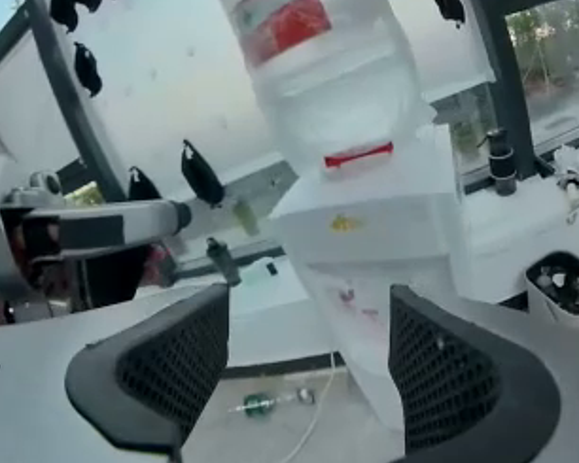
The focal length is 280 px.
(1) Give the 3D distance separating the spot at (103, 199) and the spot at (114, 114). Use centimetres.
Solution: 44.1 cm
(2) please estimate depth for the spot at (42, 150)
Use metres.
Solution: 1.173 m
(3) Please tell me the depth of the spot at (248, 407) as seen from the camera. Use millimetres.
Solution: 1064 mm
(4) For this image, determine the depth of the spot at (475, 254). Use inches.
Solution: 32.0 in
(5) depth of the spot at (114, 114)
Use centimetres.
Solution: 107.1 cm
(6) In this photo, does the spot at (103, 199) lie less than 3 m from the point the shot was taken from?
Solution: yes
